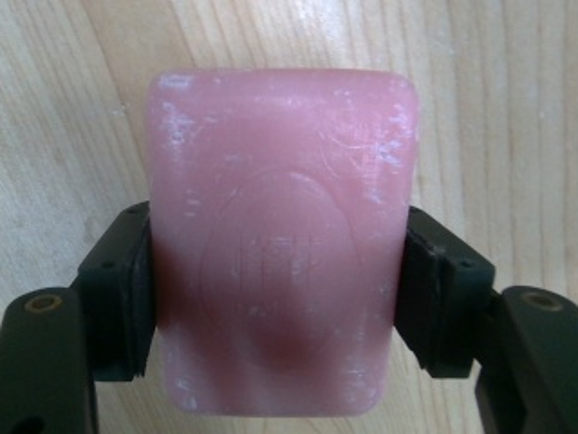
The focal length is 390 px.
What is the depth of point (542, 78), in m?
0.10
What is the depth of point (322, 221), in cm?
6.4
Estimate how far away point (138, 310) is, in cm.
6.7
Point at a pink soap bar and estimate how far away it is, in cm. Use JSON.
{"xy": [280, 156], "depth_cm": 6.1}
